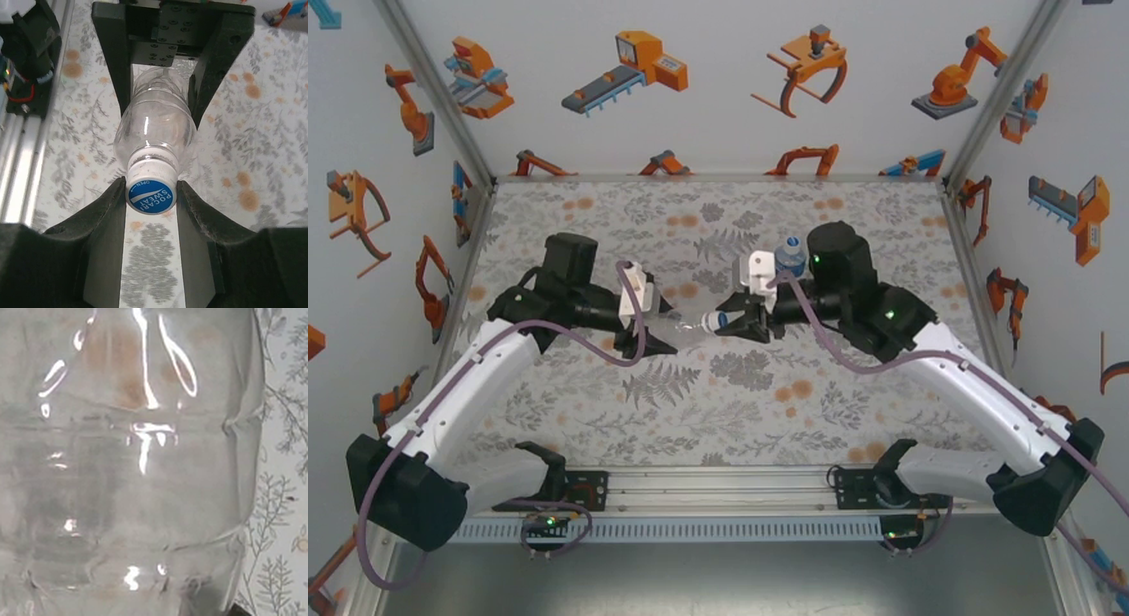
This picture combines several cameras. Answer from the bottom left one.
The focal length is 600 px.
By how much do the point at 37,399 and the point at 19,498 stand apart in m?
0.01

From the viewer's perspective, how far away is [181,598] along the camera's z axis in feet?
0.28

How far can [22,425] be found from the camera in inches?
3.27

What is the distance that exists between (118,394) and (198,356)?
14 millimetres

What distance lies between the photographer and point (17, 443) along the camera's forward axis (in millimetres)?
83

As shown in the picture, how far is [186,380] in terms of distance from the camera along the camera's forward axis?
0.09 m

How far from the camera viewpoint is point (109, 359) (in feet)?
0.28

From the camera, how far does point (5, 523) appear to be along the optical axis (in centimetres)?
8.4

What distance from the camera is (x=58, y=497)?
82 mm

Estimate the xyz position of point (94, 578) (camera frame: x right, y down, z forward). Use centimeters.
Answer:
(-0.8, 1.6, 8.2)

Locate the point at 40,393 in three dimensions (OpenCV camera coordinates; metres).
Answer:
(-0.016, -0.010, 0.083)

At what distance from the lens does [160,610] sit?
8.5 cm

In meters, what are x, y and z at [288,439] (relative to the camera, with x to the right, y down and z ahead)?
(0.085, -0.014, 0.405)

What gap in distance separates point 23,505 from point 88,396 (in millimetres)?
18

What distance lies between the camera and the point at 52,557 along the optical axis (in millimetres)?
82
